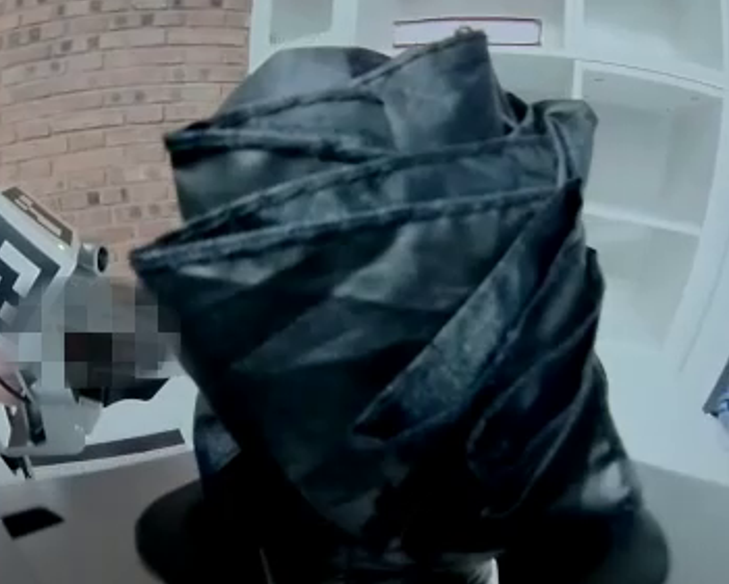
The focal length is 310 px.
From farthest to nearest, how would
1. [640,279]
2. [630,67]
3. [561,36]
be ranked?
[640,279] > [561,36] > [630,67]

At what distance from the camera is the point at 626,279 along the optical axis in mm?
623

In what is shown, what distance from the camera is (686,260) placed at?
398mm

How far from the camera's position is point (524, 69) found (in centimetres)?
47.3

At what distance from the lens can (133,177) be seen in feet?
2.726

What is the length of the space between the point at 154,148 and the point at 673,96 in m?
1.278

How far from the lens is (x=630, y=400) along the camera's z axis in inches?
14.13

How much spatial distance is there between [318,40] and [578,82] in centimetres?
50.8

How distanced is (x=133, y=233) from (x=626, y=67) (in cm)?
128.5

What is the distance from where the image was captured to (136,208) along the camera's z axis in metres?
0.868

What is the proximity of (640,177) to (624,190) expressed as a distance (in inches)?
1.93

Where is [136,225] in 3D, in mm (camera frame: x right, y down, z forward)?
(-724, -203, 884)

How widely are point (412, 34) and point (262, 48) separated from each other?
0.368 meters

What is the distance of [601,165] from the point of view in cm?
57.5

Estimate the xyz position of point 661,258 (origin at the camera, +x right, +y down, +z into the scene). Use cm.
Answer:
(62.4, -6.8, 49.4)

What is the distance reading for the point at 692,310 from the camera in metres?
0.402

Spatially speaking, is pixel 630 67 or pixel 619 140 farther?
pixel 619 140

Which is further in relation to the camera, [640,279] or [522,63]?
[640,279]

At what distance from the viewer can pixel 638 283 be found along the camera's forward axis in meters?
0.594

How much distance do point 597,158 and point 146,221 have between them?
126.7cm

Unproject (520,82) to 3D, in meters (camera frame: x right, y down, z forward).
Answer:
(0.332, -0.464, 0.558)

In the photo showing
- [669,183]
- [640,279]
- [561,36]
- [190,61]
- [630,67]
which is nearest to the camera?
[630,67]

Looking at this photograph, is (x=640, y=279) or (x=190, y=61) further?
(x=190, y=61)
